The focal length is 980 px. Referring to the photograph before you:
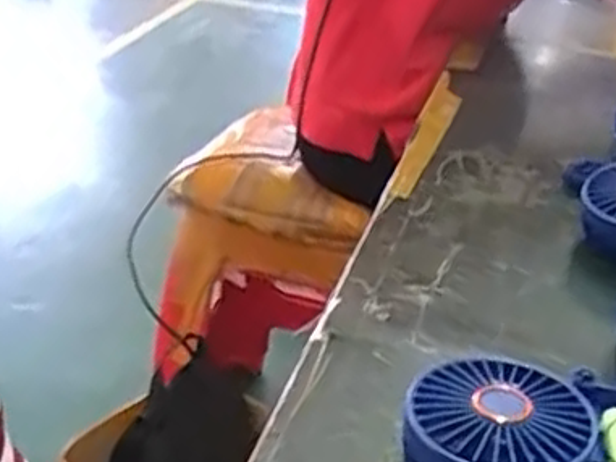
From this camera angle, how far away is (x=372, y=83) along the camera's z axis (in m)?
1.057

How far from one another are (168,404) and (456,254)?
1.834 ft

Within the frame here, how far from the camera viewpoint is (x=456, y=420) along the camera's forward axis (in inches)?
17.82

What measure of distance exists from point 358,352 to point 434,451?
135mm

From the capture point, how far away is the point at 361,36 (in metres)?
1.077

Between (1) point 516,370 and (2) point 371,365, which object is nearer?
(1) point 516,370

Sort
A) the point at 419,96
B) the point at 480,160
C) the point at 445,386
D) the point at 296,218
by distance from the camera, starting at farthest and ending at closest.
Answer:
the point at 296,218 → the point at 419,96 → the point at 480,160 → the point at 445,386

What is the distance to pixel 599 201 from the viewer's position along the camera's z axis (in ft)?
2.226

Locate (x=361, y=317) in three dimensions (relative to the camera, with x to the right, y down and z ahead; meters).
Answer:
(0.032, 0.052, 0.588)

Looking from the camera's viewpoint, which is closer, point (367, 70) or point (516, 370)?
point (516, 370)

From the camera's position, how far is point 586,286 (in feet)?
2.080

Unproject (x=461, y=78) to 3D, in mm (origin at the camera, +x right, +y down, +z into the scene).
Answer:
(159, -158, 1014)

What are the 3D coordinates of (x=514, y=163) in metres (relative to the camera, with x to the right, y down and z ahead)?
(0.171, -0.055, 0.805)

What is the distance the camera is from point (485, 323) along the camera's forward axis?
0.581 meters

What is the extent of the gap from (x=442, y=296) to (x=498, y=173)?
0.202 meters

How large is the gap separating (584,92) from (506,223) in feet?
0.978

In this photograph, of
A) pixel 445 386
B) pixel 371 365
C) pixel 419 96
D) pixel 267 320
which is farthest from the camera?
pixel 267 320

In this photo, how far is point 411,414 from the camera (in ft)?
1.480

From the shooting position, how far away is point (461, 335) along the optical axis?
571 millimetres

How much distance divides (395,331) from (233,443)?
57.5 cm

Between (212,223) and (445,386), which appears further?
(212,223)

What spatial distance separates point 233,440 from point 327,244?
246 mm

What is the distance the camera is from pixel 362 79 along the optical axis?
1074 mm
